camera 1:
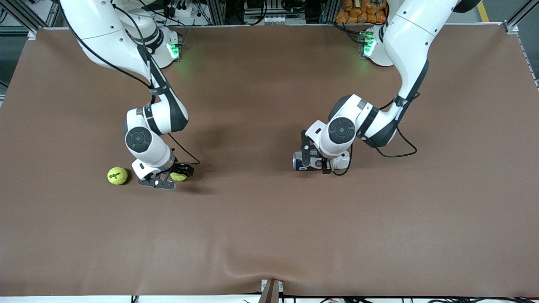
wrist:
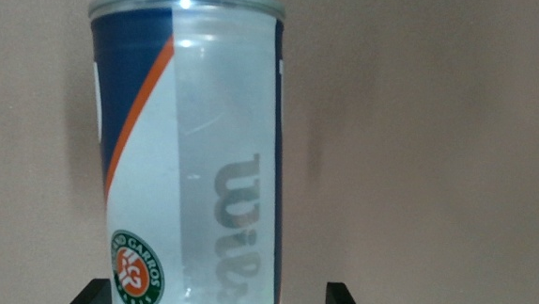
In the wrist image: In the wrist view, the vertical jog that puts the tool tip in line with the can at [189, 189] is 0.058 m up.
